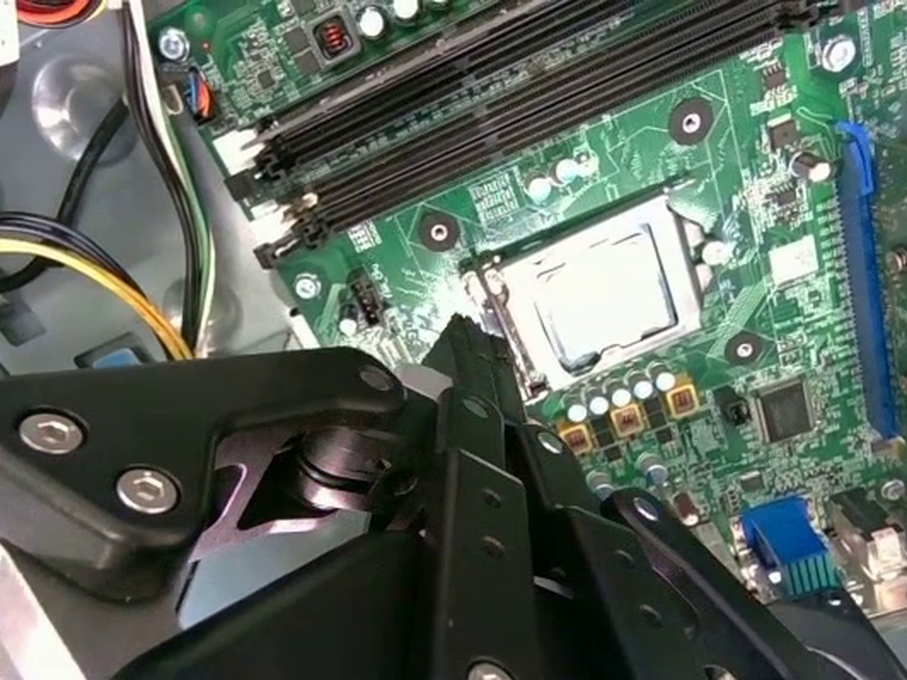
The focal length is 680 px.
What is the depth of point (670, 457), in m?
0.239
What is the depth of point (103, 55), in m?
0.186
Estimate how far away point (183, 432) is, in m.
0.084
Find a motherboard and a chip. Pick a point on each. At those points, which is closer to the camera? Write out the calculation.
Motherboard: at (675, 196), depth ≈ 19.3 cm
Chip: at (785, 408), depth ≈ 22.6 cm
Depths: 19.3 < 22.6
Closer to the camera: motherboard
